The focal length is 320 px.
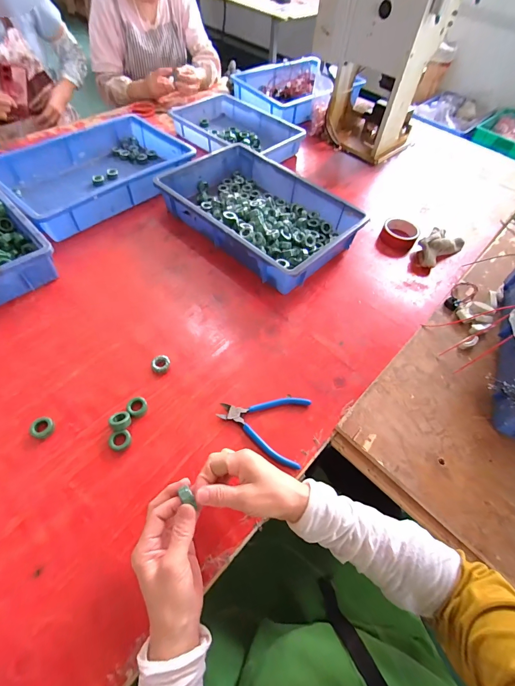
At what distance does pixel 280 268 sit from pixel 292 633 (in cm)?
57.8

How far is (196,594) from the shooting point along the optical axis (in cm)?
33.3

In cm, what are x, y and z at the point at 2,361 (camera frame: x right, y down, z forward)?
(-43.8, 3.2, 54.3)

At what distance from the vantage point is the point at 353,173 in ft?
3.234

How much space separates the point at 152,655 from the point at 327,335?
0.506 m

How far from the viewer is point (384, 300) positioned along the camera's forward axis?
2.265ft

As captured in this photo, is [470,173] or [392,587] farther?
[470,173]

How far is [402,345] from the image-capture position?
1.985 feet

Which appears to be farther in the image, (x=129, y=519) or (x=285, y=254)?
(x=285, y=254)

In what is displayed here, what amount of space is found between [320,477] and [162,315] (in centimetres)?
47.4

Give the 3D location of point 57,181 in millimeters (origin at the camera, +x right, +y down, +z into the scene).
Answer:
(-542, -438, 854)

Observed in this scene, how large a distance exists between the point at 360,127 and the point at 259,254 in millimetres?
814

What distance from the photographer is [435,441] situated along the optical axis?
50.5cm

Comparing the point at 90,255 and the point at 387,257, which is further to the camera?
the point at 387,257

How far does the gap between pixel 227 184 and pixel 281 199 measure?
0.500ft

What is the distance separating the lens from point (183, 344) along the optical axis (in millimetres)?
583

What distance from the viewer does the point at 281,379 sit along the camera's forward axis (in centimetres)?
56.3

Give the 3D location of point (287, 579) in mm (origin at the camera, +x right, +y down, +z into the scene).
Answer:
(55, 439, 586)

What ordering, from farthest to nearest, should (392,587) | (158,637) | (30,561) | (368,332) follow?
(368,332) → (30,561) → (392,587) → (158,637)

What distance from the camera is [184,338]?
0.590 m

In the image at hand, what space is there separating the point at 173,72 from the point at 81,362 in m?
1.092

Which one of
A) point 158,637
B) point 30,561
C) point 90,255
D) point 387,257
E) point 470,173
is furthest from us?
point 470,173

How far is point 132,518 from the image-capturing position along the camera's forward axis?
42.5 centimetres
